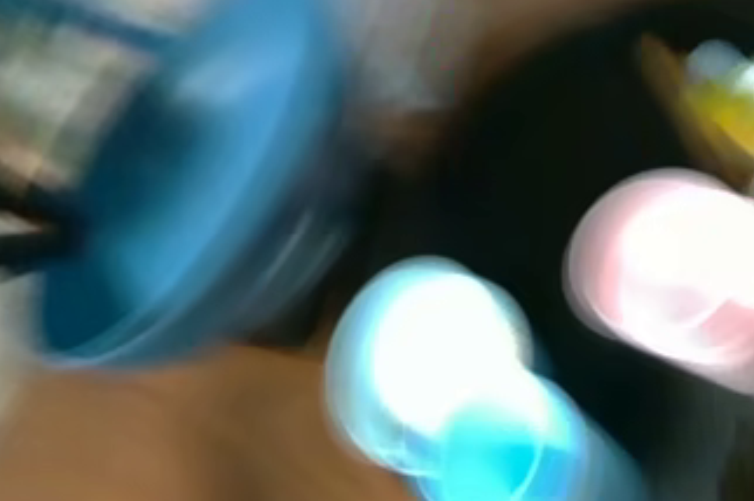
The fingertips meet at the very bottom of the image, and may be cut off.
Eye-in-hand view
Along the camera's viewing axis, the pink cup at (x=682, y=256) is 314 mm out.
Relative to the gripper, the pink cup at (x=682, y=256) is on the right.
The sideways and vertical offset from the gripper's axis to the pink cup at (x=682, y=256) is 143 mm right and 79 mm down.
